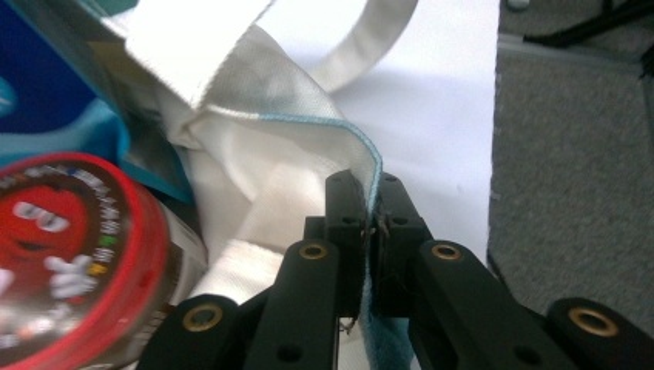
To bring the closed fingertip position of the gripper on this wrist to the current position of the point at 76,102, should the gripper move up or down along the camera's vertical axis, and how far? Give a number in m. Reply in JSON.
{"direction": "up", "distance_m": 0.032}

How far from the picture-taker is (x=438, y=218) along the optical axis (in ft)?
0.570

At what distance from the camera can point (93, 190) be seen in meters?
0.100

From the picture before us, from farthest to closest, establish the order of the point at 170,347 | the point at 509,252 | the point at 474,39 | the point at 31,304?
the point at 509,252
the point at 474,39
the point at 31,304
the point at 170,347

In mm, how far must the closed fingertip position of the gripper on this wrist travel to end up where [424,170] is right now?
88

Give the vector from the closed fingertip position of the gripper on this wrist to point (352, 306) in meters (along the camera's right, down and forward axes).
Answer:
(-0.003, 0.023, -0.031)

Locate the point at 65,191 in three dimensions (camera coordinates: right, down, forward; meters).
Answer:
(-0.078, 0.002, 0.099)

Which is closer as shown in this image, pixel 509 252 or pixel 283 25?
pixel 283 25

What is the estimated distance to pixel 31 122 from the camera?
3.97 inches

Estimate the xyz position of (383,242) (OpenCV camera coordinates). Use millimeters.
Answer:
(13, 14, 79)

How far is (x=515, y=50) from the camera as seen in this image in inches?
42.97

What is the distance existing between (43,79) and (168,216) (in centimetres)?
5.4

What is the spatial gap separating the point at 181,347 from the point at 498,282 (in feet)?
0.182

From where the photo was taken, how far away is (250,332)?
2.46 inches

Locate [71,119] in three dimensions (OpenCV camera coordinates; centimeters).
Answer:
(-8.1, -2.1, 10.6)

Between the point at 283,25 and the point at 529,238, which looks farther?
the point at 529,238

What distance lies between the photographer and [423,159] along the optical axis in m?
0.189

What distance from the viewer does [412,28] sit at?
9.32 inches

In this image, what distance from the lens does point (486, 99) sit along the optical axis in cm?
20.6

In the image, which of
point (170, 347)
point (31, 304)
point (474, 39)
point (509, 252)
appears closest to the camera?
point (170, 347)

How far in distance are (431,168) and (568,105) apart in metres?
1.064

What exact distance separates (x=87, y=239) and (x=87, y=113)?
0.043m

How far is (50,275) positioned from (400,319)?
9.2 centimetres

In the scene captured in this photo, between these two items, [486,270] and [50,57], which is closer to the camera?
[486,270]

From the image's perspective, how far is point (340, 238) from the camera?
7.9 cm

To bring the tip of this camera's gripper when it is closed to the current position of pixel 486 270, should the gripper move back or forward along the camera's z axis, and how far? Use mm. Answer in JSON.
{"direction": "back", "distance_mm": 47}

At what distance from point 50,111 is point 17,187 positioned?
0.025 metres
